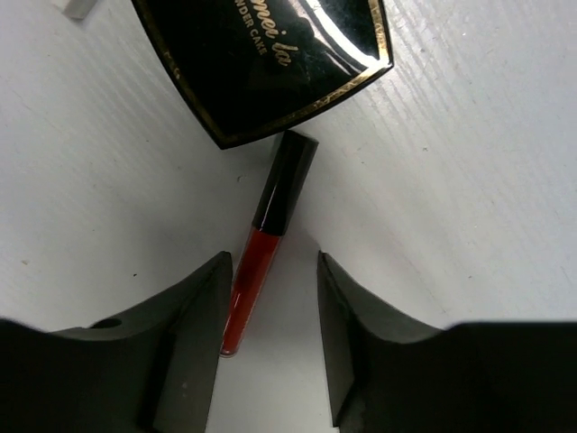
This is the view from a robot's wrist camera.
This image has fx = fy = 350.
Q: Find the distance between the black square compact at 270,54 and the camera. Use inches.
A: 4.1
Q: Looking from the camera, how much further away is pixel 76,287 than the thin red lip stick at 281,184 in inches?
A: 1.1
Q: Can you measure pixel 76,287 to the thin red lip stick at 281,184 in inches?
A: 4.1
